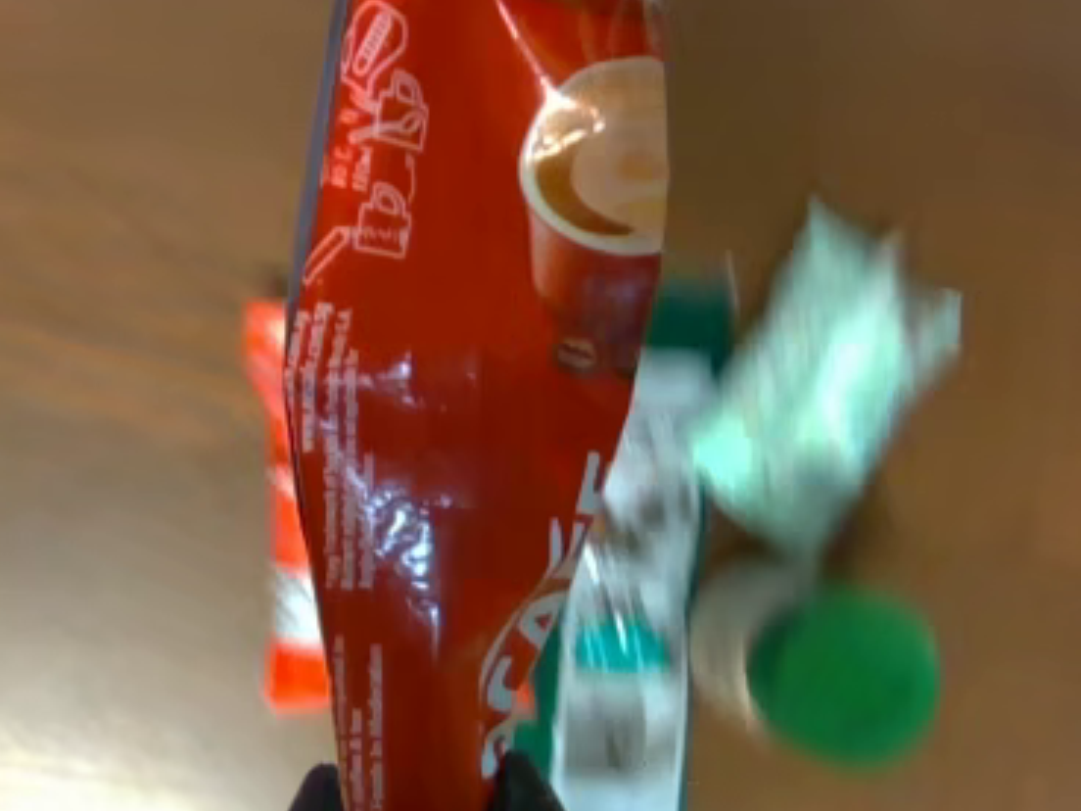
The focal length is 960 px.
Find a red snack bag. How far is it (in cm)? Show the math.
Location: (486, 201)
Opposite edges: (295, 464), (598, 502)
Apparent size = √((598 − 295)² + (502 − 464)²) = 305 px
True size ≈ 2.3 cm
Depth = focal length × true size / apparent size = 960 × 2.3 / 305 = 7.2 cm
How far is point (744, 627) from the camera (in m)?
0.372
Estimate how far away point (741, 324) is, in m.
0.420
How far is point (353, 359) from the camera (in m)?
0.067
